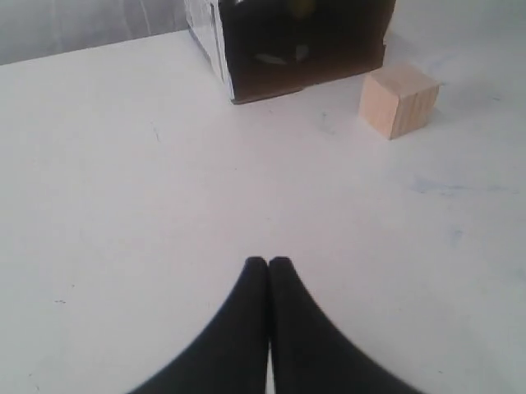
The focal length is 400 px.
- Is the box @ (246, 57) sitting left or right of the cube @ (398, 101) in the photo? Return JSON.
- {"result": "left"}
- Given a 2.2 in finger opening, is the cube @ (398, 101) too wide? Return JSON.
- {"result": true}
